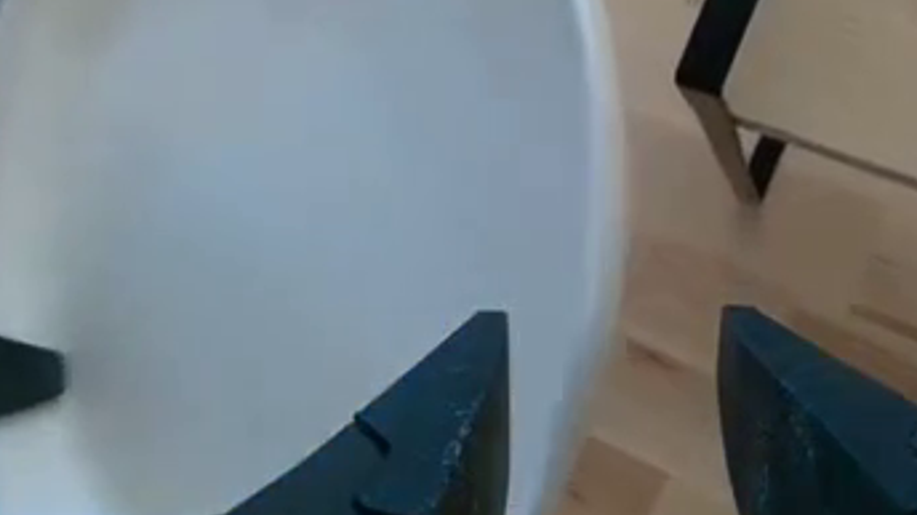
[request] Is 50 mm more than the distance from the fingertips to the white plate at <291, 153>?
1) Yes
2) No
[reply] 2)
